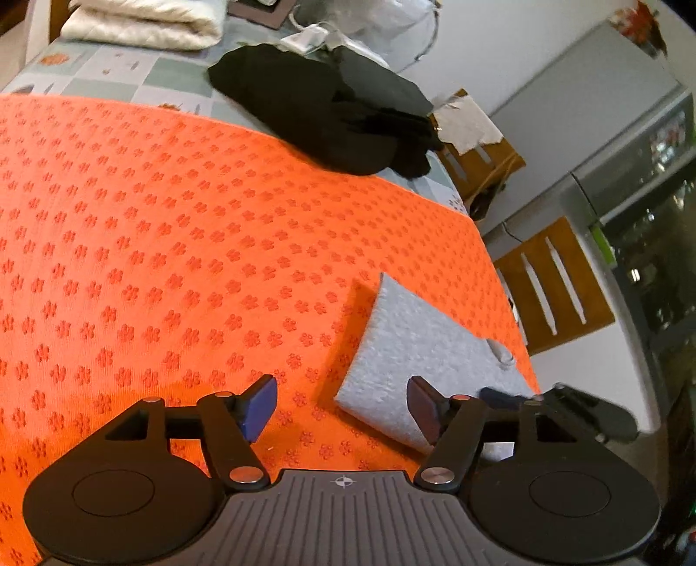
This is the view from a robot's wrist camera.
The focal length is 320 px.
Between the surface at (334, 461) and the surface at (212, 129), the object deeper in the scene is the surface at (212, 129).
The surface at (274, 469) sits 19.0 cm from the camera.
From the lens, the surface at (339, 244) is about 32.7 cm away.
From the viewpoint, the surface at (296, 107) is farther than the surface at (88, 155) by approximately 12.4 cm.
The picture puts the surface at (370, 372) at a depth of 24.8 cm.
